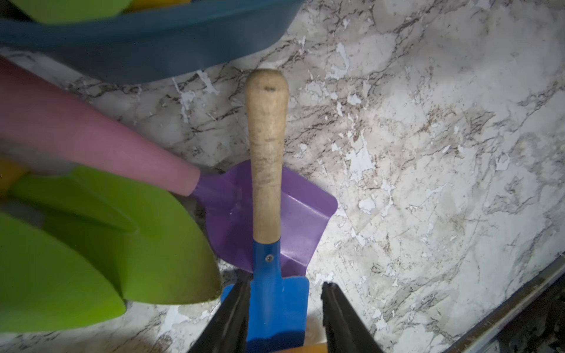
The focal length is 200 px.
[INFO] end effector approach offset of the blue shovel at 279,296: 1.0 inches
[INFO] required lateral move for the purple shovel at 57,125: left
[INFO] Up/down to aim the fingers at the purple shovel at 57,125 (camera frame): up
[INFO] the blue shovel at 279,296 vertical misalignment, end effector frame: 1.6 inches down
